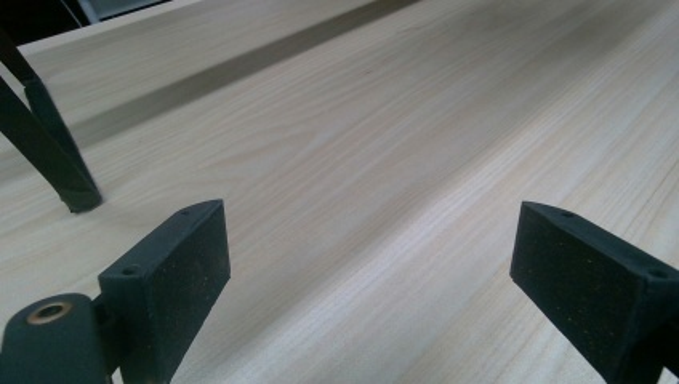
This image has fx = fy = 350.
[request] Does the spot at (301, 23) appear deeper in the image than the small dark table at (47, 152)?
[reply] yes
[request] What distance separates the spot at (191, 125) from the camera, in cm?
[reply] approx. 20.5 cm
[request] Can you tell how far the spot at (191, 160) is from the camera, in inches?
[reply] approx. 7.1 in
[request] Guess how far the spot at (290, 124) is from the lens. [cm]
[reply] approx. 20.0 cm
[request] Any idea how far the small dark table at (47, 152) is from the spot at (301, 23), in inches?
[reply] approx. 9.5 in
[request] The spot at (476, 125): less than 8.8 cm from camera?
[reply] no
